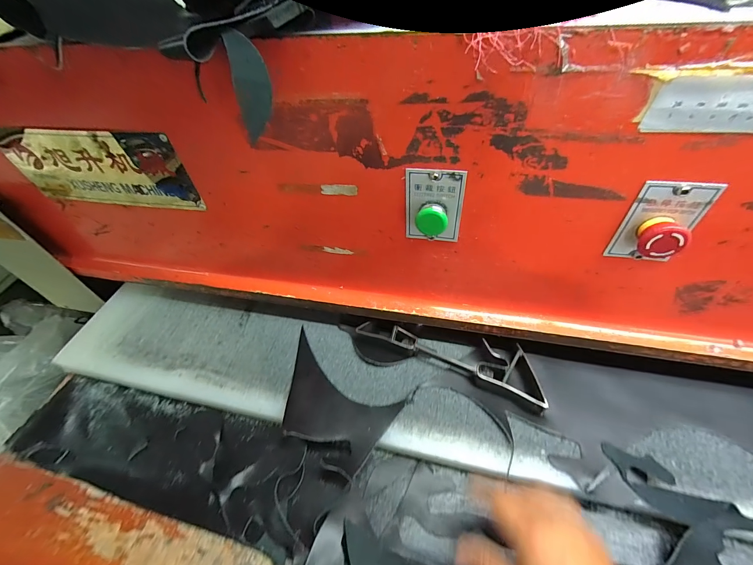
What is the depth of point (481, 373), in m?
0.48
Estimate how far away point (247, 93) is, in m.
0.26
